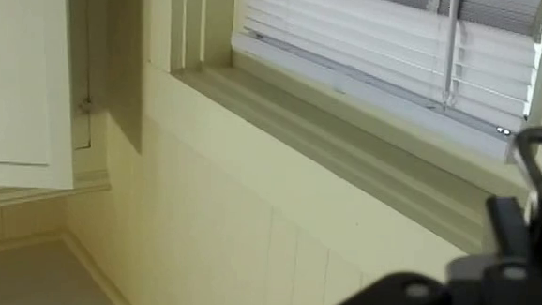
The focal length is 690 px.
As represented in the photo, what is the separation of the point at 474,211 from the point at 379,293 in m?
0.780

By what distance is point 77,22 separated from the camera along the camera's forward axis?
1.625 metres

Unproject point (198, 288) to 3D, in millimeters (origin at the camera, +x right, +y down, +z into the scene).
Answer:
(-145, 282, 1467)

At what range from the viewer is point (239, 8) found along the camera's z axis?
1.339m

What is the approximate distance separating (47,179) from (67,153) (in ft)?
0.245

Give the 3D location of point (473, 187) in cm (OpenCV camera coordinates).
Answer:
(27.6, 4.7, 91.0)

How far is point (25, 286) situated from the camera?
187.6 centimetres

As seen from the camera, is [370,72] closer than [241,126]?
Yes

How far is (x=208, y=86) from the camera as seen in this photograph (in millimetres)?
1337

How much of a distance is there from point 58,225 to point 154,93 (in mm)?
800

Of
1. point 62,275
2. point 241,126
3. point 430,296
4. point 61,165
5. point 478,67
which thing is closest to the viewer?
point 430,296

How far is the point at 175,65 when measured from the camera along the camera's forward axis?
1413 millimetres

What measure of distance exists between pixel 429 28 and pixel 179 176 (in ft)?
2.354

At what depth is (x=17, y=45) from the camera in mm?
1415

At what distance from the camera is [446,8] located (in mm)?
865

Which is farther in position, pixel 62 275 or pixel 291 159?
pixel 62 275

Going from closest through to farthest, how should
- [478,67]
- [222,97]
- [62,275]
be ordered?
[478,67] → [222,97] → [62,275]

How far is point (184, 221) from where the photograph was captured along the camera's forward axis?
147.6 centimetres

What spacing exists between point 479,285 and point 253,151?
1.048m

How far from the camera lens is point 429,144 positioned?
3.212 feet

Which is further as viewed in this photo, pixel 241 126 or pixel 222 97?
pixel 222 97

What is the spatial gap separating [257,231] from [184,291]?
1.247 feet

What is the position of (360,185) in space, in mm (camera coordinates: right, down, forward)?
(124, 45, 943)
